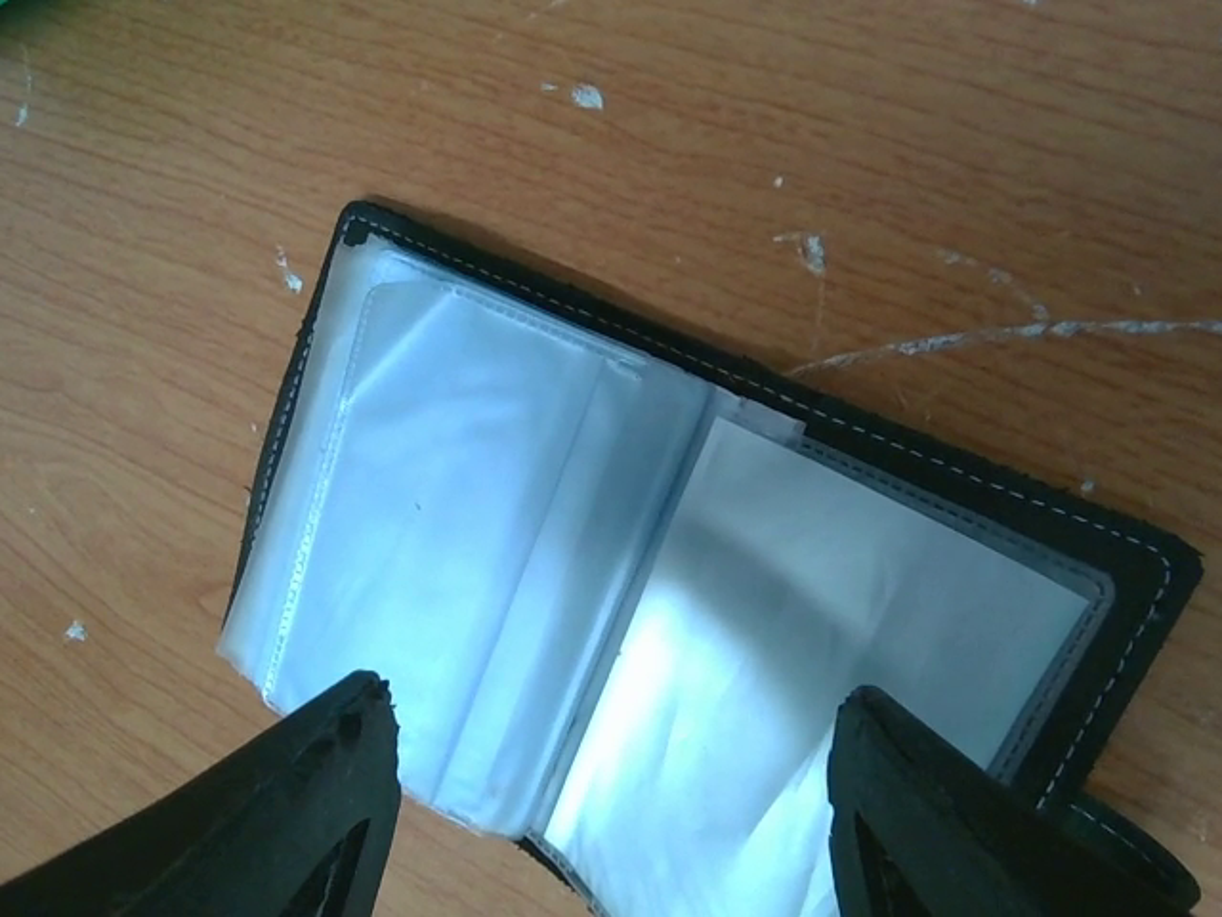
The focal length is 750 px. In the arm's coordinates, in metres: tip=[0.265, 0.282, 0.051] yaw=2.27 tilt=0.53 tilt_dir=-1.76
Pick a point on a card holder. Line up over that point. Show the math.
Card holder: at (621, 558)
Spot straight below the gripper: (685, 637)
Error right in the image ~ -0.012 m
Error up in the image ~ 0.012 m
Image right, in the arm's axes = (cos(yaw), sin(yaw)) = (cos(2.27), sin(2.27)) = (-0.644, 0.765)
Image up, in the arm's axes = (-sin(yaw), cos(yaw)) = (-0.765, -0.644)
Move = error right * image right + error up * image up = -0.012 * (-0.644, 0.765) + 0.012 * (-0.765, -0.644) = (-0.001, -0.017) m
Target = tip + move = (0.265, 0.282) + (-0.001, -0.017) = (0.264, 0.265) m
Length of the move = sqrt((-0.001)**2 + (-0.017)**2) = 0.017 m
Lined up already (within 0.02 m)? 0.017 < 0.02, so yes
